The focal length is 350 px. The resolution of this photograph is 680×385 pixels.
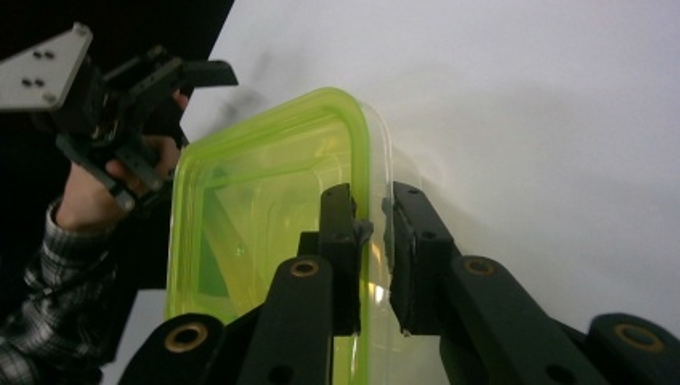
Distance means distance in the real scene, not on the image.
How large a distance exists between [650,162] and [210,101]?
38.6 cm

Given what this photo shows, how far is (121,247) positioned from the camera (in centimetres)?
36.9

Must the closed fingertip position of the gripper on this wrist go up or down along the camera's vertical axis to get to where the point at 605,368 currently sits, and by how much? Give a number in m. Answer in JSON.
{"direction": "down", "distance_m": 0.020}

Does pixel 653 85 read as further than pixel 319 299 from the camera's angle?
Yes

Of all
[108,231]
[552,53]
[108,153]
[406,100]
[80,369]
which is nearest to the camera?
[552,53]

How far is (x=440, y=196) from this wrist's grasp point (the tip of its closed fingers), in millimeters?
49

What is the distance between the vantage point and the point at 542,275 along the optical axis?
11.2cm

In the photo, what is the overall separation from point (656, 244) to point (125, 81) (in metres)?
0.33

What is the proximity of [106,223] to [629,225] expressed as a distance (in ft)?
1.25

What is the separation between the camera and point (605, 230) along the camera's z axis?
4.05 inches

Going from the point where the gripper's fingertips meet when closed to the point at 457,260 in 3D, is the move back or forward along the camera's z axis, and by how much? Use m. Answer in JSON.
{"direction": "back", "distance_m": 0.040}

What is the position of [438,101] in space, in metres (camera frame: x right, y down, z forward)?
(0.046, -0.042, 0.161)

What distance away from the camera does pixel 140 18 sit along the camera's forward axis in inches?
33.58

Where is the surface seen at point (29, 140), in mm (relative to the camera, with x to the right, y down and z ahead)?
(-830, -139, 928)

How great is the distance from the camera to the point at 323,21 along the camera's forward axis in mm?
259

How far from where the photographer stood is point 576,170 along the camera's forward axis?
112mm

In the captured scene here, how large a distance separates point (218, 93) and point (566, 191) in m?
0.35

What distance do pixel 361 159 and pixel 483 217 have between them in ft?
0.18

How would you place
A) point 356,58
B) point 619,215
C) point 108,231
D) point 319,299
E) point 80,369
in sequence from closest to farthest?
point 319,299, point 619,215, point 356,58, point 108,231, point 80,369

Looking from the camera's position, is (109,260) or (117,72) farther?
(109,260)

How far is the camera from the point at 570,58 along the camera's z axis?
12.3 centimetres

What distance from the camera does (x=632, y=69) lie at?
108mm

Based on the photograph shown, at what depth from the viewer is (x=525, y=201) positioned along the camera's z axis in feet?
0.40

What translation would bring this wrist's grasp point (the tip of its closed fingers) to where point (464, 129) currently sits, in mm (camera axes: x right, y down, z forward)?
(44, -33, 35)

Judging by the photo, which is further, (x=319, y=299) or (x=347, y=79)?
(x=347, y=79)

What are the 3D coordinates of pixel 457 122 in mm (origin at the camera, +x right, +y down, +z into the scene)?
(51, -30, 150)

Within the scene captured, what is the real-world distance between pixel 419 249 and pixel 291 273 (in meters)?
0.03
